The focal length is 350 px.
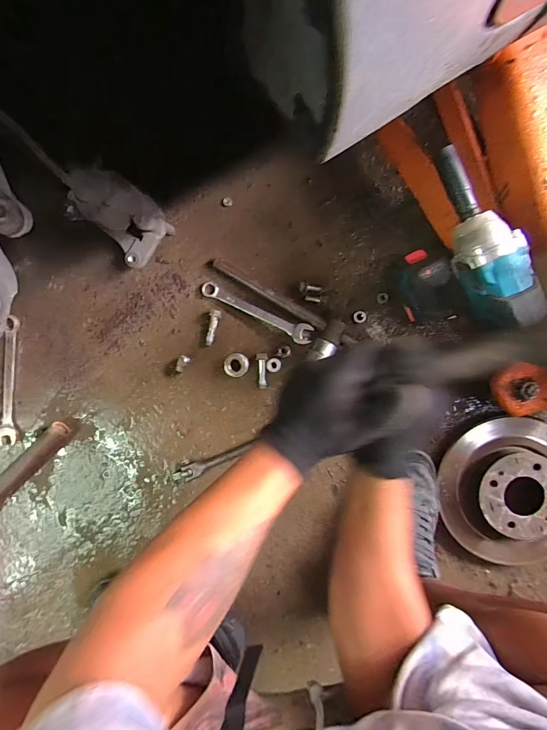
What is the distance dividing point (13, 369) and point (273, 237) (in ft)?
1.697

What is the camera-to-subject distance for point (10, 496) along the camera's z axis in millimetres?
613

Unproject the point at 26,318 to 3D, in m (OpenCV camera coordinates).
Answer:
(-0.433, -0.081, 0.612)

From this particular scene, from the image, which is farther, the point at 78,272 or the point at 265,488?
the point at 78,272

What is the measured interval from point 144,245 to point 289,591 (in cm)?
63.4

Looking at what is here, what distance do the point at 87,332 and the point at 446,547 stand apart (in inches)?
28.59

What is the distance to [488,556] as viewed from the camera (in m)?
0.565

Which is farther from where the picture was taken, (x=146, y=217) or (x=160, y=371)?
(x=160, y=371)

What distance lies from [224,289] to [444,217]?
1.189 feet

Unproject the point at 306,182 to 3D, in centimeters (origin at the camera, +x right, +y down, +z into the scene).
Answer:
(5.7, -31.1, 59.5)

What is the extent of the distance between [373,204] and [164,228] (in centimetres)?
34.6

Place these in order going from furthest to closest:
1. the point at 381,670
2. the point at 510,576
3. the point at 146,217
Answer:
the point at 510,576
the point at 146,217
the point at 381,670

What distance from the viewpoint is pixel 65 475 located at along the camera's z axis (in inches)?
24.17

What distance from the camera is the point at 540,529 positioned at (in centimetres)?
54.8

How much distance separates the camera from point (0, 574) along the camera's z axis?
0.619 m

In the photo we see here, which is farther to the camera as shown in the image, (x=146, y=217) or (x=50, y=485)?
(x=50, y=485)

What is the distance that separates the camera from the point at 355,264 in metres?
0.595

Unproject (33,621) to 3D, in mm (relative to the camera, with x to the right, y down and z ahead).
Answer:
(-428, 456, 620)

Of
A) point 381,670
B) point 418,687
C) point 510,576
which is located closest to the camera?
point 418,687

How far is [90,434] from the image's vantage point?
615 mm

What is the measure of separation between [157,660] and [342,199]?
62.8cm

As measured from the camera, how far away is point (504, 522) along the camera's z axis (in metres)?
0.549

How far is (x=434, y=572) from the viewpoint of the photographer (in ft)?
1.609
